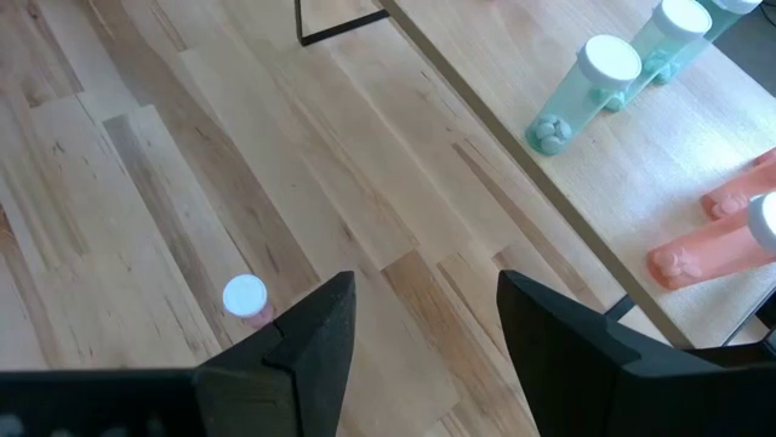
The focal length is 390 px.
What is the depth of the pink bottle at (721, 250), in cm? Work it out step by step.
True size: about 2.2 cm
Opposite edges: (708, 224), (732, 272)
Size in the image = sqrt((732 - 708)^2 + (272 - 224)^2) = 54 px
Depth = focal length * true size / size in the image = 390 * 2.2 / 54 = 15.9 cm
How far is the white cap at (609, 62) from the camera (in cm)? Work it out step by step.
True size: about 2.6 cm
Opposite edges: (588, 41), (630, 83)
Size in the image = sqrt((630 - 588)^2 + (83 - 41)^2) = 59 px
Depth = focal length * true size / size in the image = 390 * 2.6 / 59 = 17.2 cm
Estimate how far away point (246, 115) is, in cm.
37.0
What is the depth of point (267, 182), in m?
0.346
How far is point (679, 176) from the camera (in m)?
0.228
